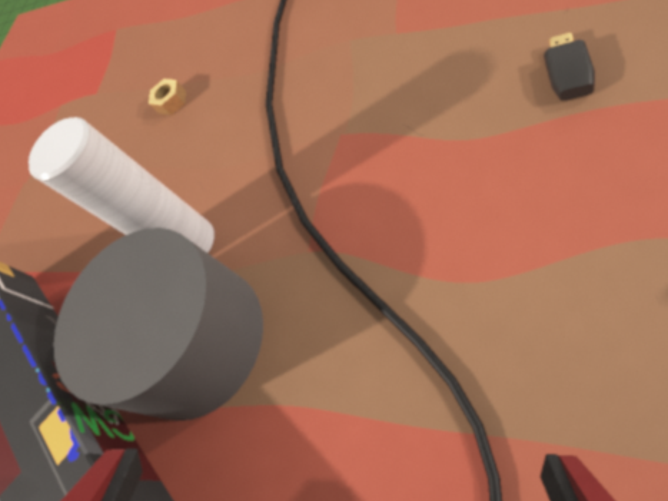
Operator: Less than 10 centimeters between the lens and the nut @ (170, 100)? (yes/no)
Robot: no
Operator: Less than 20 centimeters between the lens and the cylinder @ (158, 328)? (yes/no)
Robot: yes
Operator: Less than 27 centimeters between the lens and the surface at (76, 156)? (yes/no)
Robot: yes
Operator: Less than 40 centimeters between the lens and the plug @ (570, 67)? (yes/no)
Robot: yes
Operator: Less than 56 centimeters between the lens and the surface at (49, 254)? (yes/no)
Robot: yes
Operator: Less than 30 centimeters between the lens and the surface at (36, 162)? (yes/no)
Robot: yes
